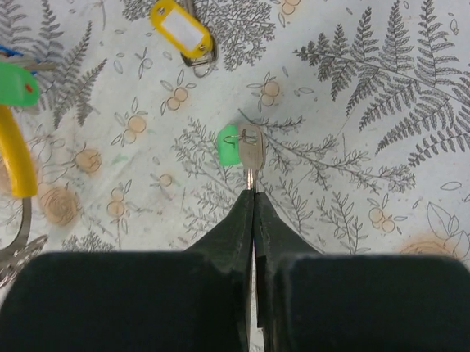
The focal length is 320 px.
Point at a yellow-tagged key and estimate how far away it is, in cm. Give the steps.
Location: (184, 32)
Opposite edges: (170, 40), (192, 17)
Apparent span = √((192 - 170)² + (40 - 17)²) = 32 px
True span ≈ 2.1 cm
Distance from the camera = focal length × true span / apparent span = 320 × 2.1 / 32 = 21.0 cm
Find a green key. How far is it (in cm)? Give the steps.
Location: (13, 85)
Opposite edges: (15, 65), (15, 106)
Apparent span = 106 - 65 = 41 px
True span ≈ 2.1 cm
Distance from the camera = focal length × true span / apparent span = 320 × 2.1 / 41 = 16.4 cm
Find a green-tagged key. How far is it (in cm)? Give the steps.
Location: (226, 138)
Opposite edges: (225, 126), (230, 165)
Apparent span = √((230 - 225)² + (165 - 126)²) = 39 px
True span ≈ 2.6 cm
Distance from the camera = focal length × true span / apparent span = 320 × 2.6 / 39 = 21.3 cm
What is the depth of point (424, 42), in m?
0.20
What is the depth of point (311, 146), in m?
0.21
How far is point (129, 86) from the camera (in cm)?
21.6
